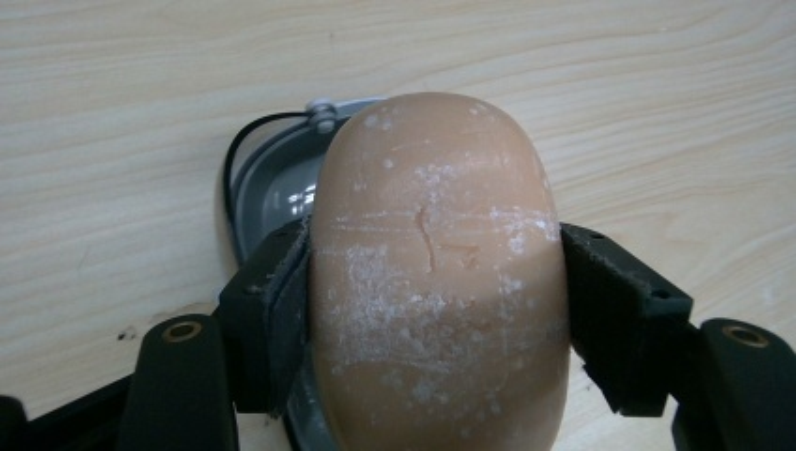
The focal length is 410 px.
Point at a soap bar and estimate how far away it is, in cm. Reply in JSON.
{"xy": [440, 331], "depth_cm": 7.4}
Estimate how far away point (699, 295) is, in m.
0.204
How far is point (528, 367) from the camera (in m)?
0.075
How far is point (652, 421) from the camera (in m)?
0.180
